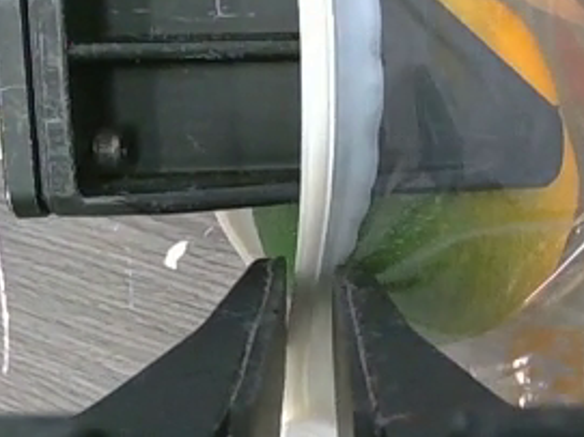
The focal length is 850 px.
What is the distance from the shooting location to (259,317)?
0.11 metres

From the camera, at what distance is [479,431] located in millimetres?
34

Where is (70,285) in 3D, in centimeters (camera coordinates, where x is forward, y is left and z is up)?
(27.4, 7.1, -2.1)

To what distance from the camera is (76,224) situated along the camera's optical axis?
27.8 cm

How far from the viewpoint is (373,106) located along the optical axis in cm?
12.8

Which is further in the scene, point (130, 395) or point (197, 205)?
point (197, 205)

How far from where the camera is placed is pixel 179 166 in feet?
0.42

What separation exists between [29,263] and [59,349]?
0.106 ft

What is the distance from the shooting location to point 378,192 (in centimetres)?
13.4

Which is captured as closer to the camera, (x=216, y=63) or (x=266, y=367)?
(x=266, y=367)

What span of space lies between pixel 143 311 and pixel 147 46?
0.15m

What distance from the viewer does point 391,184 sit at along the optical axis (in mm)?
134

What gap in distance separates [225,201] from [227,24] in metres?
0.03

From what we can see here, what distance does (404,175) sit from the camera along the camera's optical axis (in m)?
0.13

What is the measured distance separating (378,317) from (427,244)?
0.03 metres

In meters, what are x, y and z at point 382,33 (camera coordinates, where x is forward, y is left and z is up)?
(0.131, -0.014, 0.029)

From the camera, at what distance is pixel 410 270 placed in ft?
0.46

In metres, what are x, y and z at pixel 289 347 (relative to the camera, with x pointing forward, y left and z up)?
(0.137, 0.000, -0.021)

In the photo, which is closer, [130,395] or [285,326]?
[130,395]

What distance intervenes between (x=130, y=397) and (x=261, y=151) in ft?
0.17

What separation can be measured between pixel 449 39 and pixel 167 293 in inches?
5.81
